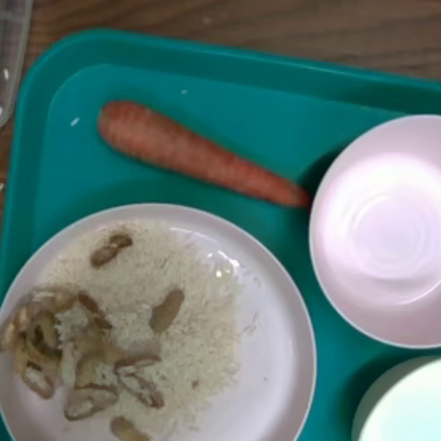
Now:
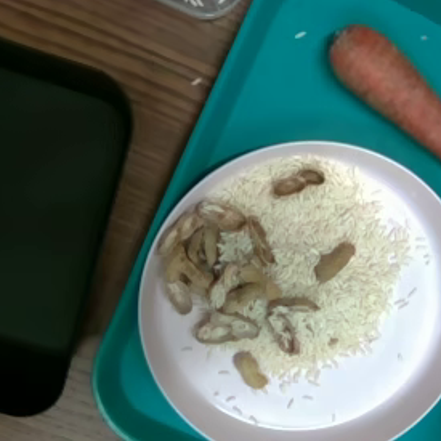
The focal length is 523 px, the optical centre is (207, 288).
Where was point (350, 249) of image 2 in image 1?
[179, 295]
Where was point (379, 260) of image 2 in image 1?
[212, 296]
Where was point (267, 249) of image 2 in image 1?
[100, 317]
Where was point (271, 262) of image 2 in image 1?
[109, 328]
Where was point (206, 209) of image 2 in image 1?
[37, 297]
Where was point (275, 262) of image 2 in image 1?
[112, 327]
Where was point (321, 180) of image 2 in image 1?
[130, 241]
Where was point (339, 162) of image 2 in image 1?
[143, 220]
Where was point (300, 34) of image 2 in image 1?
[75, 121]
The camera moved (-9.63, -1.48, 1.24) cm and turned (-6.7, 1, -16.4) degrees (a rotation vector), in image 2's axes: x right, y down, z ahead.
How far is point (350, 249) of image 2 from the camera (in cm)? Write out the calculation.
Same point in image 1: (179, 295)
Lens distortion: small
Corrected for the turn = (179, 295) rotated by (6.7, -1, 16.4) degrees = (178, 225)
Shift in x = 178 - 350 = -172 px
Pixels from centre = 178 - 207 = -29 px
Depth = (focal length * move right - pixels from centre * move ahead) / shift = (523 * (-9.63) - (-29) * 1.24) / (-172) = (-5036.49 - (-35.96)) / (-172) = -5000.53 / (-172) = 29.1 cm
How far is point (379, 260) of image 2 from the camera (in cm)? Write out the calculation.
Same point in image 1: (212, 296)
Lens distortion: small
Corrected for the turn = (212, 296) rotated by (6.7, -1, 16.4) degrees = (209, 235)
Shift in x = 209 - 379 = -170 px
Pixels from centre = 209 - 207 = 2 px
Depth = (focal length * move right - pixels from centre * move ahead) / shift = (523 * (-9.63) - 2 * 1.24) / (-170) = (-5036.49 - 2.48) / (-170) = -5038.97 / (-170) = 29.6 cm
